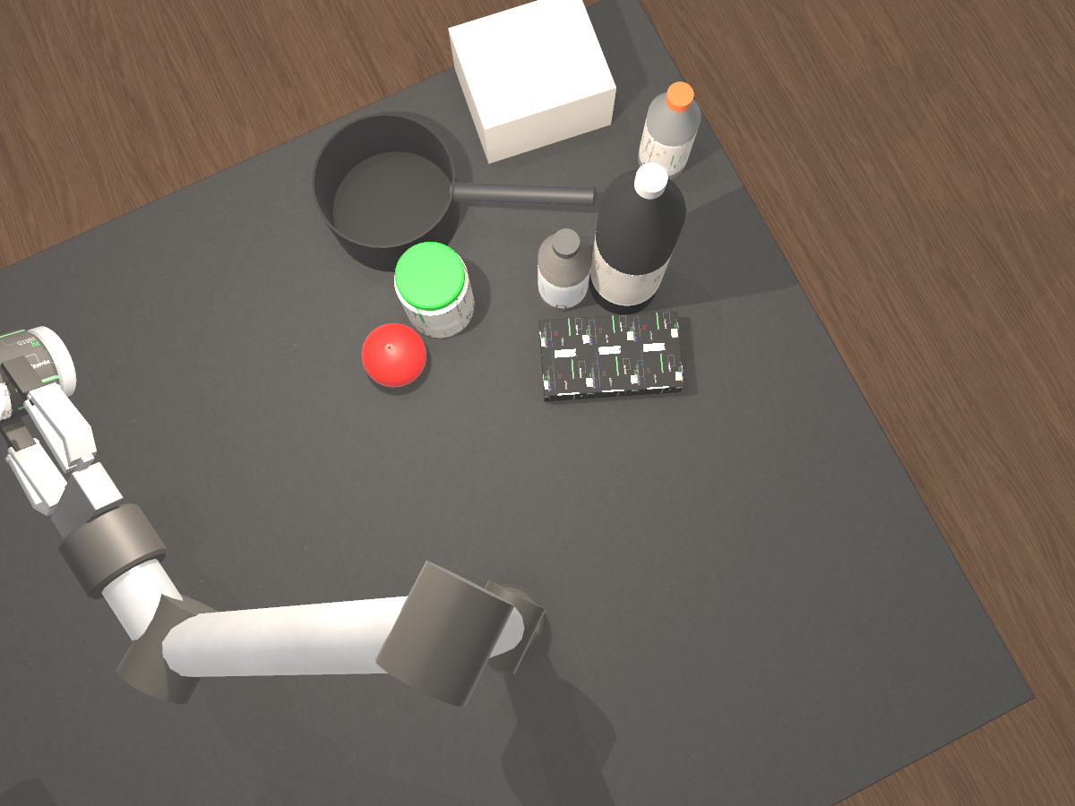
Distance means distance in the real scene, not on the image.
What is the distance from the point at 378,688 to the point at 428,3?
4.912 ft

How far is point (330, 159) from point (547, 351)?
355mm

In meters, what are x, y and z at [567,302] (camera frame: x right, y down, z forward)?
(0.036, -0.122, 1.153)

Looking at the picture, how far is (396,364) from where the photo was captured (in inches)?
43.76

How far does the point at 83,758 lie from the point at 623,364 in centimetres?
77.4

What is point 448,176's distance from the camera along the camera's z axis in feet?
3.987

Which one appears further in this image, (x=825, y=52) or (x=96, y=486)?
(x=825, y=52)

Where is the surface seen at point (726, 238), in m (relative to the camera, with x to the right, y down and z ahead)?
(0.241, -0.209, 1.209)

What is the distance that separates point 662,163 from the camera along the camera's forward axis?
117.5 centimetres

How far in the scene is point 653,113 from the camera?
3.636 ft

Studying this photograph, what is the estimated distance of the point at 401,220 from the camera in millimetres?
1211

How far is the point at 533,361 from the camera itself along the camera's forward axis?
118.0 centimetres

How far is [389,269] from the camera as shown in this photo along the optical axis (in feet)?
3.906

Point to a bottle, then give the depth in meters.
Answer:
[635, 238], 0.951 meters

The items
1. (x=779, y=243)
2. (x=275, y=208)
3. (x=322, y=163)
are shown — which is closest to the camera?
(x=322, y=163)

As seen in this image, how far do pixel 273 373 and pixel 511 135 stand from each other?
41.6 centimetres

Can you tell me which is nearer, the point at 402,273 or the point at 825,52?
the point at 402,273

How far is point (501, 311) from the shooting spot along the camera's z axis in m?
1.192
